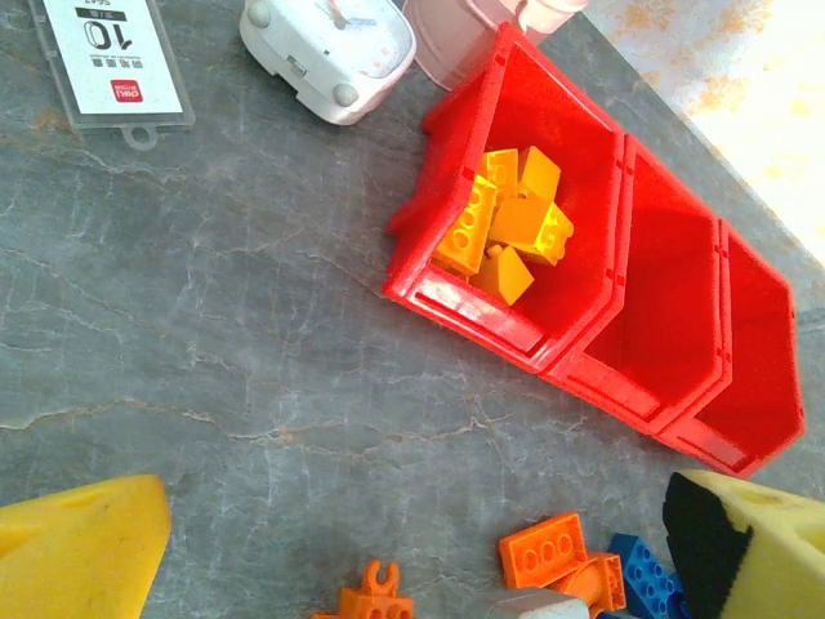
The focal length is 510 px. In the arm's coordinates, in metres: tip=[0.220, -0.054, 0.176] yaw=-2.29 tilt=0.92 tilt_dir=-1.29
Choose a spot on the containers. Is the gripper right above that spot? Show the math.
Containers: at (480, 310)
Going straight down, the gripper lands at: (202, 477)
Offset right in the image ≈ 0.137 m
Offset up in the image ≈ 0.089 m
Image right, in the arm's axes = (cos(yaw), sin(yaw)) = (cos(-2.29), sin(-2.29)) = (-0.659, -0.752)
Image up, in the arm's axes = (-sin(yaw), cos(yaw)) = (0.752, -0.659)
Move = offset right × image right + offset up × image up = 0.137 × (-0.659, -0.752) + 0.089 × (0.752, -0.659) = (-0.023, -0.162) m
Goal = tip + move = (0.220, -0.054) + (-0.023, -0.162) = (0.197, -0.216) m
Distance to move = √((-0.023)² + (-0.162)²) = 0.164 m
Lined up (within 0.02 m)? 0.164 ≥ 0.02, so no
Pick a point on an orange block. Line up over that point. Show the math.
Orange block: at (544, 552)
Going straight down, the gripper lands at: (202, 477)
Offset right in the image ≈ 0.210 m
Offset up in the image ≈ -0.051 m
Image right, in the arm's axes = (cos(yaw), sin(yaw)) = (cos(-2.29), sin(-2.29)) = (-0.659, -0.752)
Image up, in the arm's axes = (-sin(yaw), cos(yaw)) = (0.752, -0.659)
Move = offset right × image right + offset up × image up = 0.210 × (-0.659, -0.752) + (-0.051) × (0.752, -0.659) = (-0.177, -0.124) m
Goal = tip + move = (0.220, -0.054) + (-0.177, -0.124) = (0.043, -0.178) m
Distance to move = √((-0.177)² + (-0.124)²) = 0.216 m
Lined up before the move (within 0.02 m)? 0.216 ≥ 0.02, so no
